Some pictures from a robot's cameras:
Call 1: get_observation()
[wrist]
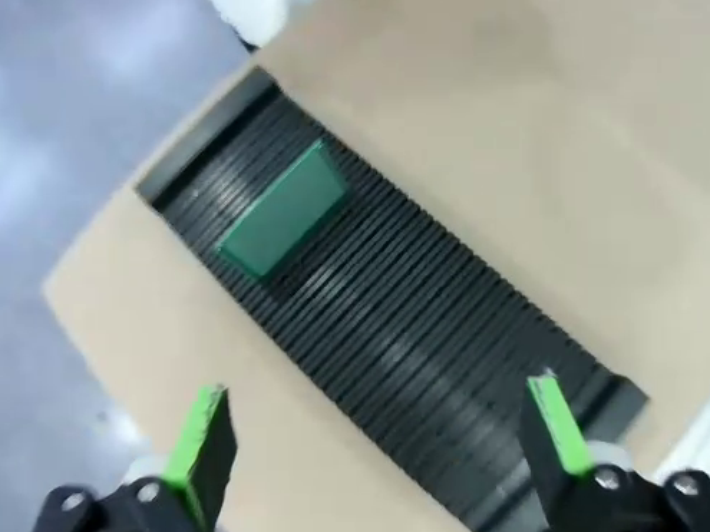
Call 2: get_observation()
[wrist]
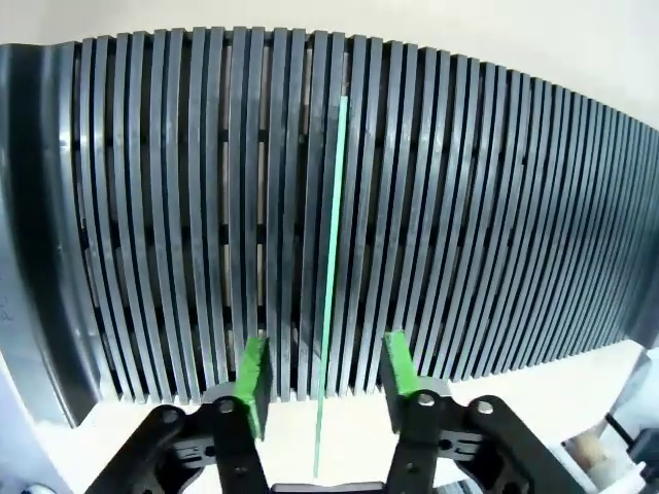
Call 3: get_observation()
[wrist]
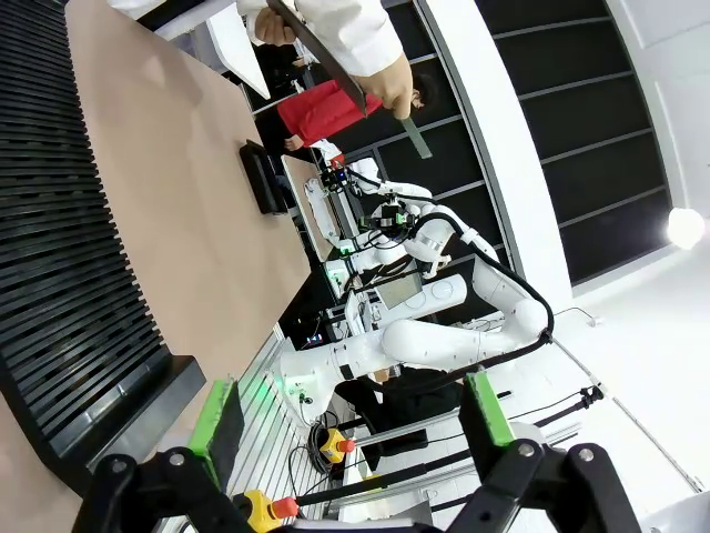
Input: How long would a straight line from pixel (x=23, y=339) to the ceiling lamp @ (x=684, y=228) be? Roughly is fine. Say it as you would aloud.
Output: Three thousand five hundred five millimetres.
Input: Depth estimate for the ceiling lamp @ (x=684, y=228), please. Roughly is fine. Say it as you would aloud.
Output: Two thousand three hundred thirty-one millimetres.
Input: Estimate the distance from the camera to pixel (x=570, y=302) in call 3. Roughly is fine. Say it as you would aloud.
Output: Four thousand nine hundred thirty-six millimetres.
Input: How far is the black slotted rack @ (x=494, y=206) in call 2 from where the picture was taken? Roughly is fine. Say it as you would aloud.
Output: One hundred sixty-nine millimetres.
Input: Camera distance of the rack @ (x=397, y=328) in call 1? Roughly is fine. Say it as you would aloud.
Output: Four hundred thirty-three millimetres.
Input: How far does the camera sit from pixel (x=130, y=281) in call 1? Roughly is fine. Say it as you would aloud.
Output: Four hundred ninety-seven millimetres.
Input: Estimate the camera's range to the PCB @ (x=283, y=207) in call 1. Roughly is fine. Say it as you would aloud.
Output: Four hundred thirty-one millimetres.
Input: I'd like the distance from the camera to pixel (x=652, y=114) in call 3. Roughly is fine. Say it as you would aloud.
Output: Four thousand two hundred nine millimetres.
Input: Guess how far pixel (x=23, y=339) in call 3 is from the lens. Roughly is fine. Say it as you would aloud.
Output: One hundred eighty-nine millimetres.
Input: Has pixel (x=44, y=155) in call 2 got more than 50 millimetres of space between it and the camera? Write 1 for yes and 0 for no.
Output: 1
